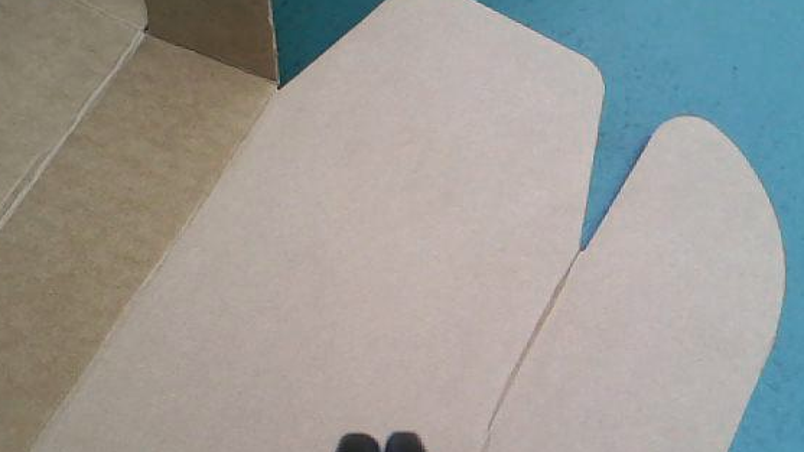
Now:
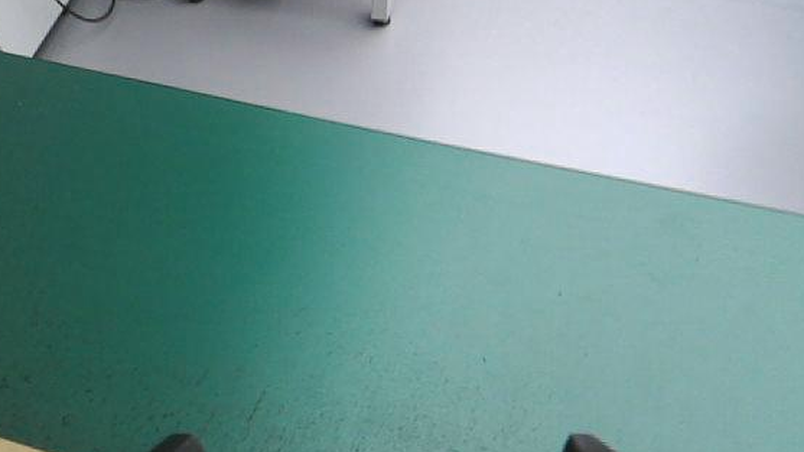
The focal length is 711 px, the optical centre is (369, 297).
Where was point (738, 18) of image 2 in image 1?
out of view
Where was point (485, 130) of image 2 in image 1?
out of view
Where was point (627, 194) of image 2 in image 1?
out of view
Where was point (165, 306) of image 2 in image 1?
out of view
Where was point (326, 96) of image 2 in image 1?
out of view
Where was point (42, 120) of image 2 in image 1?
out of view
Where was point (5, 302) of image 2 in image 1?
out of view
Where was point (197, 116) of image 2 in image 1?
out of view
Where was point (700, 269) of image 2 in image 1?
out of view
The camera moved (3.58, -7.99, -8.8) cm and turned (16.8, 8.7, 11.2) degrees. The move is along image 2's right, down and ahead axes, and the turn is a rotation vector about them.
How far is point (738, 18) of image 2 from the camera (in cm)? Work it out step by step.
Same point in image 1: out of view, so can't triangulate
Estimated depth ~ 179.7 cm
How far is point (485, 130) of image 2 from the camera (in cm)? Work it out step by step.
Same point in image 1: out of view, so can't triangulate
Estimated depth ~ 155.4 cm
